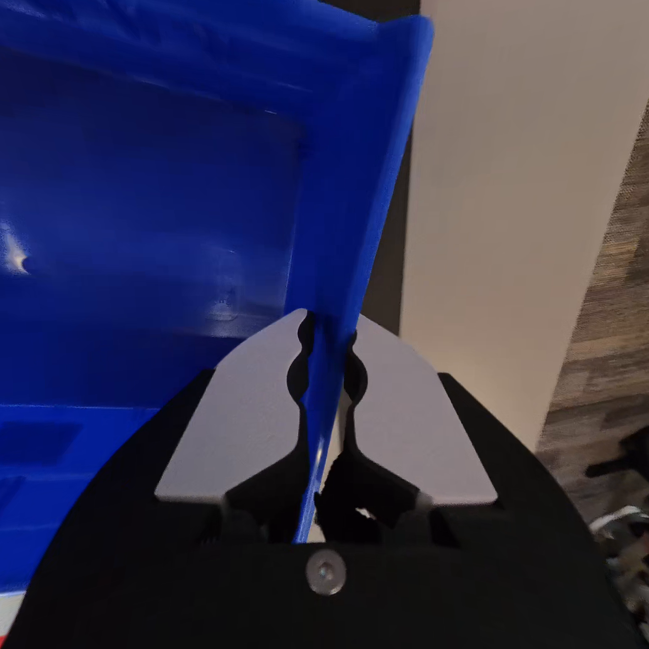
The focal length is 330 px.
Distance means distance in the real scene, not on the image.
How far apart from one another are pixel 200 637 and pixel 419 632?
0.028 metres

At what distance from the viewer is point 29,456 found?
186mm

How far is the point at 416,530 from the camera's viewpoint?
56 millimetres

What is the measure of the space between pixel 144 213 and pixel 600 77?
25.3 centimetres

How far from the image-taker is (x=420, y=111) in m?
0.178

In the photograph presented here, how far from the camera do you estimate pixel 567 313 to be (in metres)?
0.254

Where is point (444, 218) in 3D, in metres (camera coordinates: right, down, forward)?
(0.073, -0.064, 0.205)

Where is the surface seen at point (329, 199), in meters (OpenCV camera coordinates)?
(0.002, -0.049, 0.136)

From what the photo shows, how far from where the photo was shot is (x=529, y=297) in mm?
242

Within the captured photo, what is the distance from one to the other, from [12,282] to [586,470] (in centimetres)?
224.9

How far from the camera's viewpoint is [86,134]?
153mm

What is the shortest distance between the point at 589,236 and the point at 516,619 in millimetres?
260

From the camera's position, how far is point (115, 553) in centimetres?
5.3

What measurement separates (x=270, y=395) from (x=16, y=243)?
0.168 meters

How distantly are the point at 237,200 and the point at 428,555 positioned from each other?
0.173m

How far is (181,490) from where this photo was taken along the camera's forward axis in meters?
0.063

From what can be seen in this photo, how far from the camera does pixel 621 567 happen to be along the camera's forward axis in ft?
7.575

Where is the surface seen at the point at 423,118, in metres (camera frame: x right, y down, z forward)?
(0.052, -0.108, 0.180)
